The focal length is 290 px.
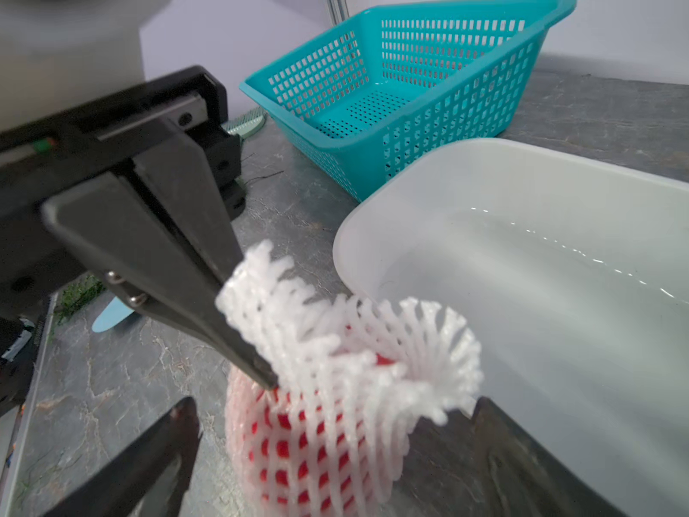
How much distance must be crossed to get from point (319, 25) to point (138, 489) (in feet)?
2.616

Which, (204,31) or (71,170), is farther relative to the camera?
(204,31)

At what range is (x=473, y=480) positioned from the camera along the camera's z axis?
16.1cm

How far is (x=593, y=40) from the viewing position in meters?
0.353

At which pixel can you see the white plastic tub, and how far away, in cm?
[565,291], 20.3 cm

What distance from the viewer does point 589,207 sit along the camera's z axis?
0.192m

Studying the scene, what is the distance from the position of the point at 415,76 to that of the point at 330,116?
0.475ft

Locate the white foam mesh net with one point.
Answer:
(345, 350)

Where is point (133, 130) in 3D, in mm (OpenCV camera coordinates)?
(-67, -38, 88)

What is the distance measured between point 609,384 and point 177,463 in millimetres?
211

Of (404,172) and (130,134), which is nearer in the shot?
(130,134)

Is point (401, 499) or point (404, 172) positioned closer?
point (401, 499)

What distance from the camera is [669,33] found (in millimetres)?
304

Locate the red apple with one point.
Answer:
(293, 451)

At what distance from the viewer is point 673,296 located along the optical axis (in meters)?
0.172

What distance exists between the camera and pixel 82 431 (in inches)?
10.02

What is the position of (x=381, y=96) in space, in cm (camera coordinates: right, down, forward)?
(6.1, -25.2, 48.0)

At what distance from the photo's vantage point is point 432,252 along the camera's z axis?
10.00 inches

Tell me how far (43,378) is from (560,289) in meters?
0.507

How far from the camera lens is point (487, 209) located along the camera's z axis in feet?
0.848
